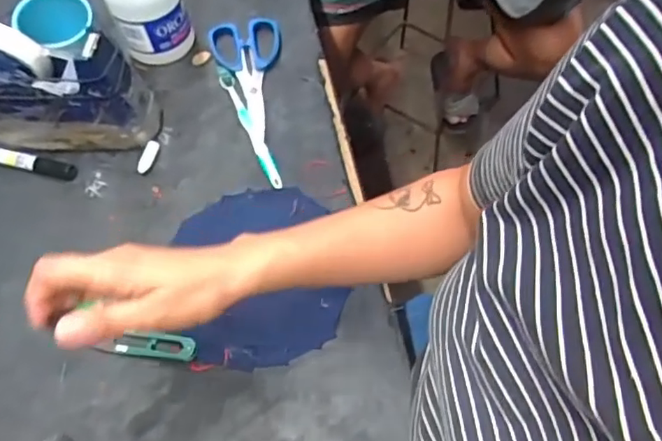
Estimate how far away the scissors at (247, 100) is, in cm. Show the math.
Opposite edges: (271, 19), (272, 188)
Physical size across the view ≈ 18.8 cm
Size in the image = √((272 − 271)² + (188 − 19)²) = 169 px
Focal length ≈ 560 px
Distance = focal length × physical size ÷ size in the image = 560 × 18.8 ÷ 169 = 62.3 cm
